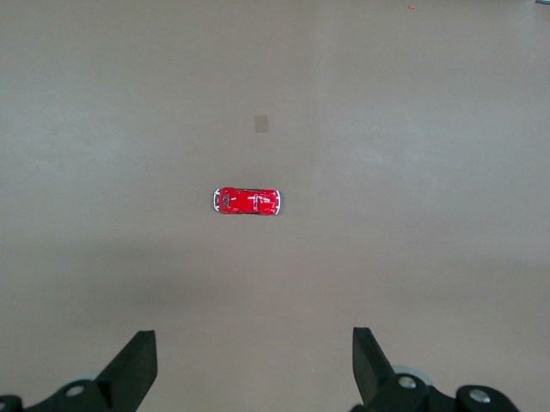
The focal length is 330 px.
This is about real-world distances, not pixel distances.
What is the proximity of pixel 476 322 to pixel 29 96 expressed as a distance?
924 millimetres

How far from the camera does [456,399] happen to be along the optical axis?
3.92 inches

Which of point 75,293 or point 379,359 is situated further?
point 75,293

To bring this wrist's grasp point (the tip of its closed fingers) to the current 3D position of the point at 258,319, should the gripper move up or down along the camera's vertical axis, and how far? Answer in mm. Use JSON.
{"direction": "down", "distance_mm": 145}

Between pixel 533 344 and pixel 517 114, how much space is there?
449 mm

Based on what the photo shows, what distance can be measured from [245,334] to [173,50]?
0.53 m

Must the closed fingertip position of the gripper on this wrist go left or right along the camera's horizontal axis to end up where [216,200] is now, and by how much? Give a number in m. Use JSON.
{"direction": "left", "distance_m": 0.099}

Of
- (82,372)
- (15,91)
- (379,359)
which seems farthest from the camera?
(82,372)

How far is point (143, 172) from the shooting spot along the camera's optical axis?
0.60 meters

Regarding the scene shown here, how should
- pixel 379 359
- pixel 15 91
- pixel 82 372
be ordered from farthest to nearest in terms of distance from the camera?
pixel 82 372
pixel 15 91
pixel 379 359

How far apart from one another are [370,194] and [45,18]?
0.65 meters

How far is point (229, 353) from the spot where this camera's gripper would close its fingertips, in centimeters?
51.6

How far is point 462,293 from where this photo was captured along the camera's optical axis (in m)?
0.64

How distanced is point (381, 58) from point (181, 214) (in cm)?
45.9

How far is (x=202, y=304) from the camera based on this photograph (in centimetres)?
62.0

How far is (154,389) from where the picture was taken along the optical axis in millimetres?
628

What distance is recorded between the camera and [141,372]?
13.4 centimetres

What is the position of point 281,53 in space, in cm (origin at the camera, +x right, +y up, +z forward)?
(0.7, 27.8, 59.0)

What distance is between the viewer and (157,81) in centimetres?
58.5

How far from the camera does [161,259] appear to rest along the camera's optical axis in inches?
24.04

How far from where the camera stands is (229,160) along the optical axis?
1.974 ft

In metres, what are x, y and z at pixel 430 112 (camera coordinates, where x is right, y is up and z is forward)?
(0.282, 0.180, 0.609)

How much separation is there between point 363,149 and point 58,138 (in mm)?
547

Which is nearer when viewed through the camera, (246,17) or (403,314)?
(246,17)

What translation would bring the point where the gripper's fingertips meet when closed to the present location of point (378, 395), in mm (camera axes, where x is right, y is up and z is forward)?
(41, 6, -63)

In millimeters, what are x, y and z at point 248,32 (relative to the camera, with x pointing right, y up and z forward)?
(-51, 314, 585)
